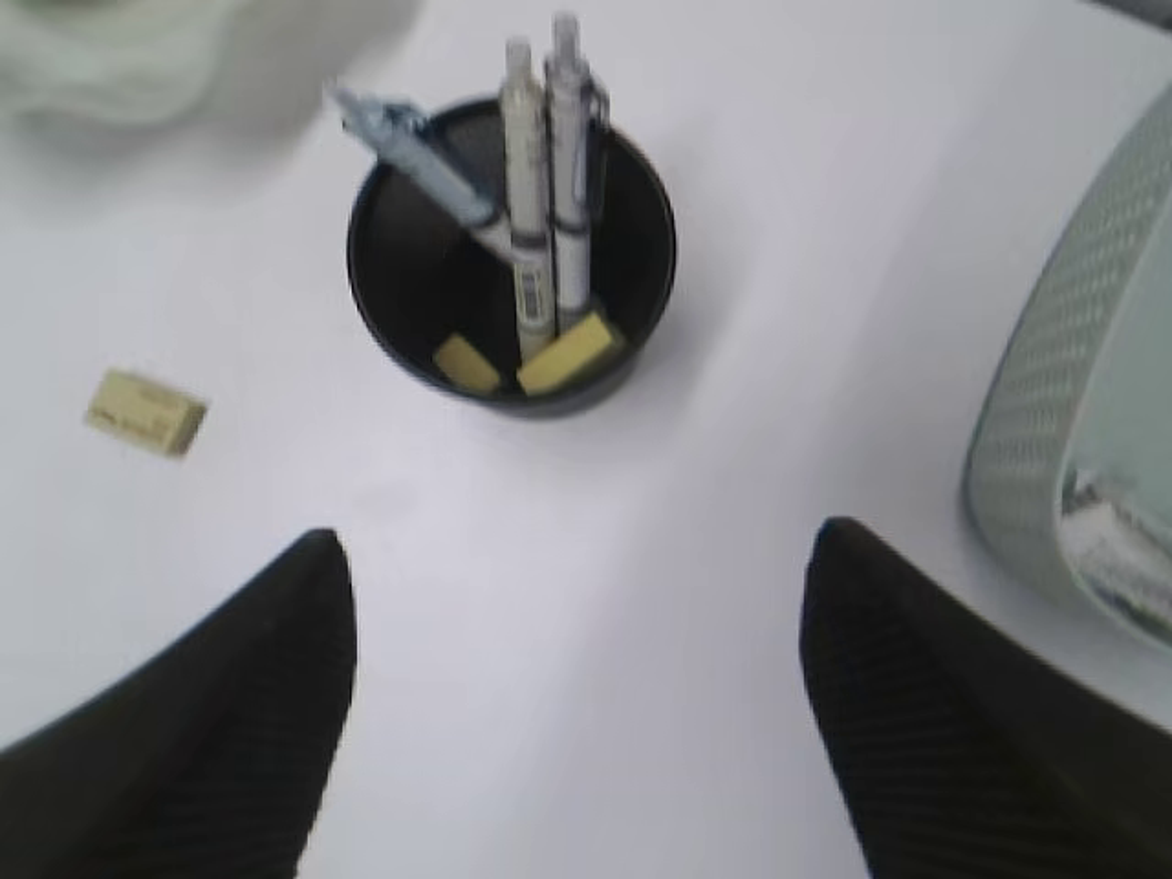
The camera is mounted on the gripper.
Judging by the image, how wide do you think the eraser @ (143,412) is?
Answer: 2.1 centimetres
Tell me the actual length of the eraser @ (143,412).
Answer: 3.6 centimetres
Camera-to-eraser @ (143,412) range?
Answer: 30.5 centimetres
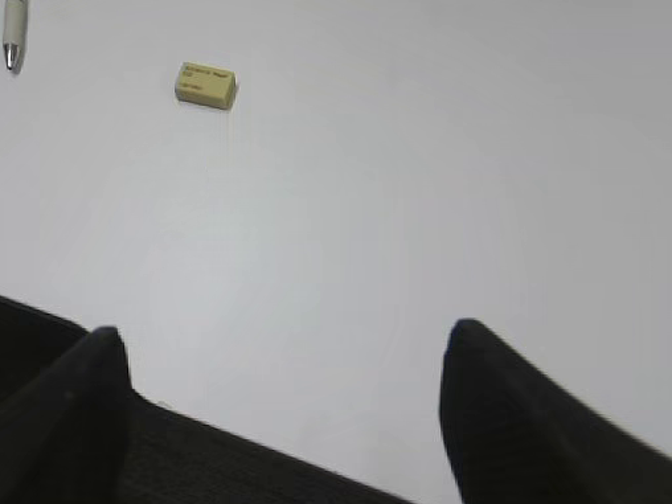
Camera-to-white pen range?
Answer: 39.9 centimetres
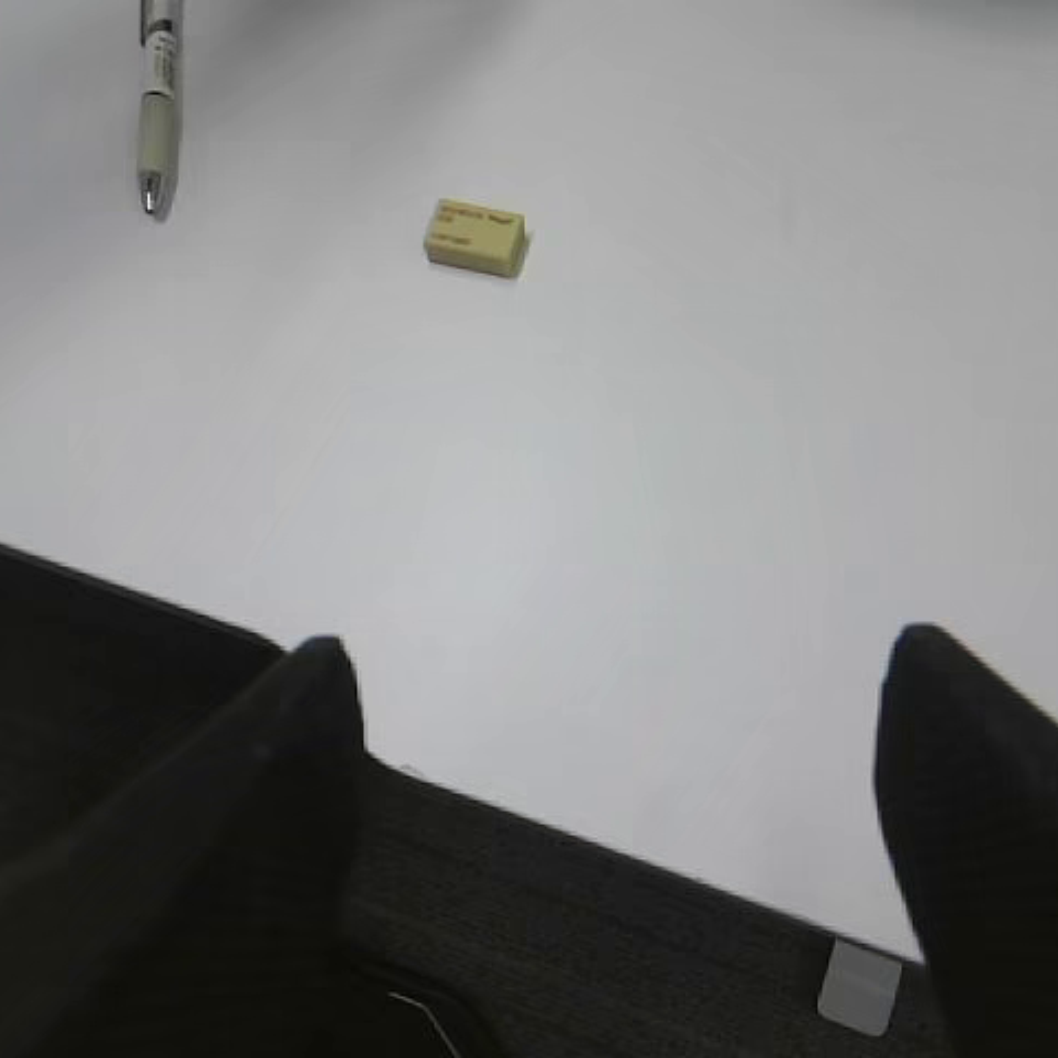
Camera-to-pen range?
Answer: 40.7 centimetres
